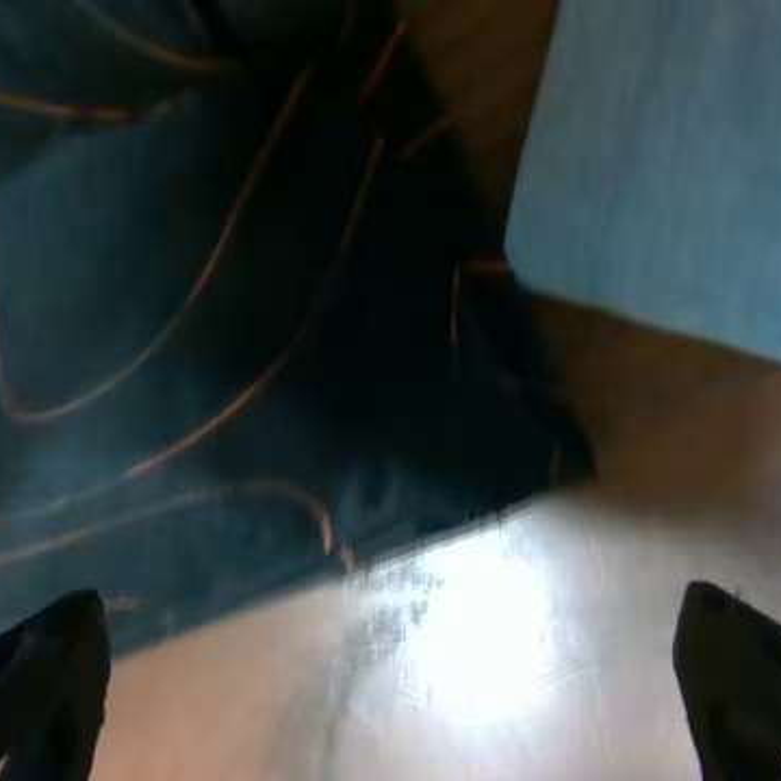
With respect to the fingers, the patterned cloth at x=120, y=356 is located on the left.
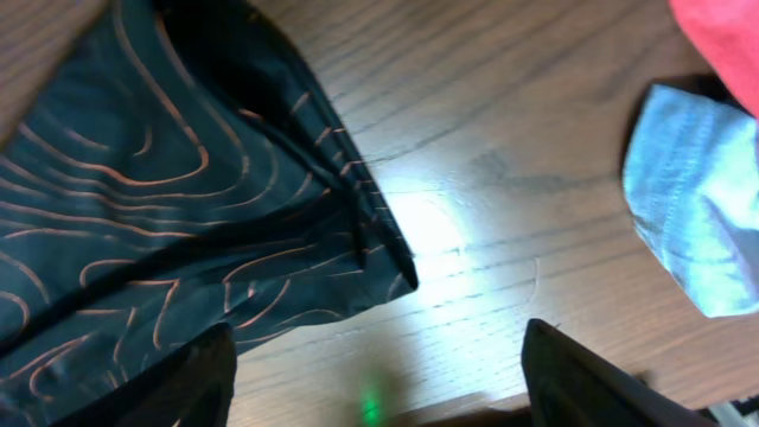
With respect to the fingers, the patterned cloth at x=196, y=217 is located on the left.
